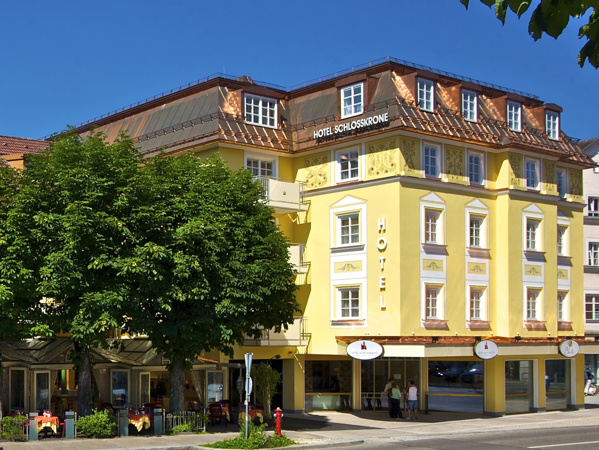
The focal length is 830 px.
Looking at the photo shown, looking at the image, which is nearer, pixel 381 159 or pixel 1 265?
pixel 1 265

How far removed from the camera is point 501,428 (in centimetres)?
3362

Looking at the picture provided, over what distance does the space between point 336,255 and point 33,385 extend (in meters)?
14.2

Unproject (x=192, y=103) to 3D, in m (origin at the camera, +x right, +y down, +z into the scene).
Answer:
(-5.18, -5.85, 40.20)

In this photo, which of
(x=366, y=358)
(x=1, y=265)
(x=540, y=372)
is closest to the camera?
(x=1, y=265)

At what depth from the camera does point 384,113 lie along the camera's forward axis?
117ft

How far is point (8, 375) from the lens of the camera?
106 feet

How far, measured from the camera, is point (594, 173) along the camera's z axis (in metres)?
55.5

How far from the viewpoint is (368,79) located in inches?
1469

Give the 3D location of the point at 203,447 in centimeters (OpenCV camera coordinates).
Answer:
(-291, 674, 2524)

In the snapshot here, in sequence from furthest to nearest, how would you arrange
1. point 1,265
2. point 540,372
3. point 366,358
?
point 540,372 → point 366,358 → point 1,265

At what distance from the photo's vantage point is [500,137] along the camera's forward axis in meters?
39.4

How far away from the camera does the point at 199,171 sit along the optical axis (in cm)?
3129

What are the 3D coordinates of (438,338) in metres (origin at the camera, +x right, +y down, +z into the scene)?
(6.04, 4.91, 36.05)

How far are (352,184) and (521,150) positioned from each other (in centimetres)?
873

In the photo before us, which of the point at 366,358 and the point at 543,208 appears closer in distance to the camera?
the point at 366,358

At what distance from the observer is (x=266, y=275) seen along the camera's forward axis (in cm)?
2979

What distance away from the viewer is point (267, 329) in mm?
35246

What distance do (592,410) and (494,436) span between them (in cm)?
1446

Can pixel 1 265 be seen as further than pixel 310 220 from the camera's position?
No

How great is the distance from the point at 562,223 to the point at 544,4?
4011 cm

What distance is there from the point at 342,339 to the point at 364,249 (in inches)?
159

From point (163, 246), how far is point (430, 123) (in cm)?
1409
